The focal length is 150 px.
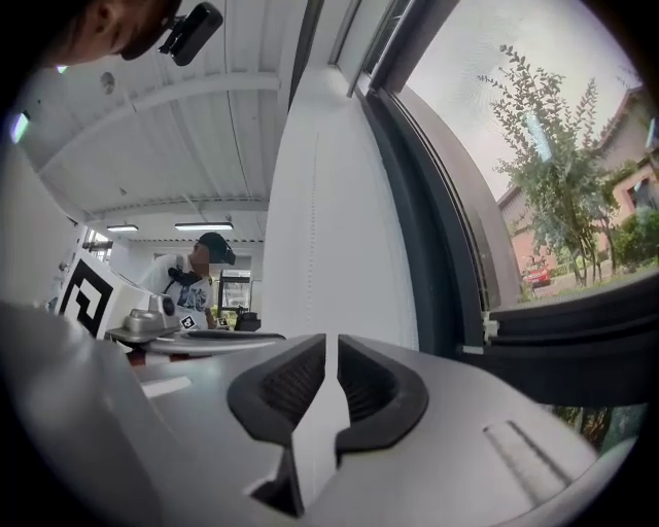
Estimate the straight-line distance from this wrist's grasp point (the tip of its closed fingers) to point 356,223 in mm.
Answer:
188

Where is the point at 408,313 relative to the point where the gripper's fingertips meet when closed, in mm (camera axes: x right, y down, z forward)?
(129, 30, 117)

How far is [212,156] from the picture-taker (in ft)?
4.841

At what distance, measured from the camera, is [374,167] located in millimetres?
303

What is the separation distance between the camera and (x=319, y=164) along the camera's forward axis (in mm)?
267

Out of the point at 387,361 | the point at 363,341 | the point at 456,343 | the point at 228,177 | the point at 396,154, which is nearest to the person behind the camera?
the point at 387,361

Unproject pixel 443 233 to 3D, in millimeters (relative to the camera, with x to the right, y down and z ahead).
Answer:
(186, -46, 222)

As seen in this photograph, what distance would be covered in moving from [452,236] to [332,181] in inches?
8.71

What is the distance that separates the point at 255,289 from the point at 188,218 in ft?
7.175

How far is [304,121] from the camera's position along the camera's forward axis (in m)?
0.299

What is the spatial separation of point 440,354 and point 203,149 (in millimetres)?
2566

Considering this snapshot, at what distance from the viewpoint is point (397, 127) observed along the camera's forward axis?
302 millimetres

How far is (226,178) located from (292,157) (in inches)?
95.72

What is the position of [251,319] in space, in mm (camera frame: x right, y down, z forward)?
(-1423, 1058, 2522)

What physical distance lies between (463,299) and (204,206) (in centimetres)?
335.5

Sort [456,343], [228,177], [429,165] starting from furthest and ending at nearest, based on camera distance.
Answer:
1. [228,177]
2. [429,165]
3. [456,343]

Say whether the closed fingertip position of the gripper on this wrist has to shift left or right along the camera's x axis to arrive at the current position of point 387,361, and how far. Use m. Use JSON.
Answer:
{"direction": "right", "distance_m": 0.035}

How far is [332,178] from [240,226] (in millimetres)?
3729

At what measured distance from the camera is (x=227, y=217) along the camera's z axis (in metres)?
2.797

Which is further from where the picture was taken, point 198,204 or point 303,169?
point 198,204

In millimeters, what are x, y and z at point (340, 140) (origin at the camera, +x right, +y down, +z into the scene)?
(22, -279, 305)

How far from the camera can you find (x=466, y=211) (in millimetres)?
192

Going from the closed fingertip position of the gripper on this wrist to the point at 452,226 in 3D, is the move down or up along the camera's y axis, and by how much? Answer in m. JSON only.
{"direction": "up", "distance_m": 0.106}

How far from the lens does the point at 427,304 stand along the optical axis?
20.8 centimetres

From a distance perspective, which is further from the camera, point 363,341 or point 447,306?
point 447,306

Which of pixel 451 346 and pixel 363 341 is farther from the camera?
pixel 451 346

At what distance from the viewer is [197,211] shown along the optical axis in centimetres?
221.3
